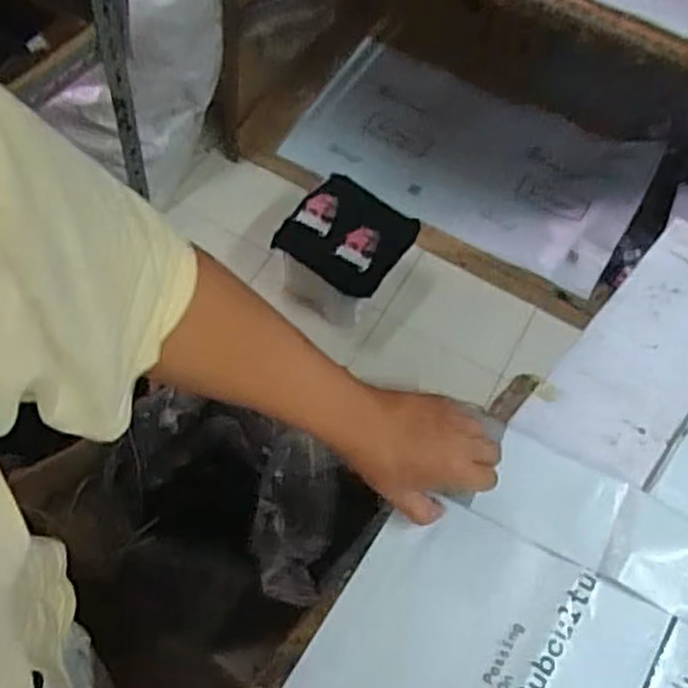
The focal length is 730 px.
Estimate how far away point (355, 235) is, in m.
1.523
